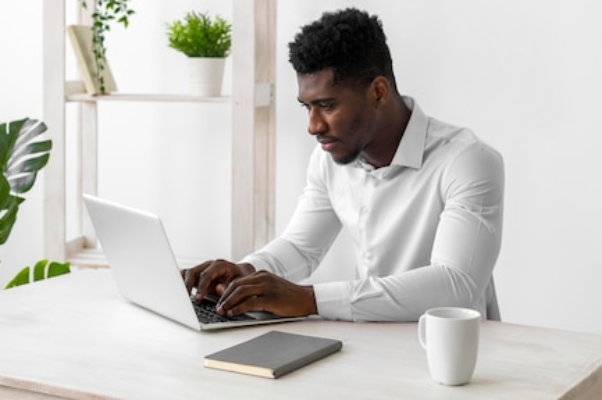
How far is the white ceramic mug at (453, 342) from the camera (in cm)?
164.2
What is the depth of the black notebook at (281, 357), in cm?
176.1
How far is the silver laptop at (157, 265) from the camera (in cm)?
204.7
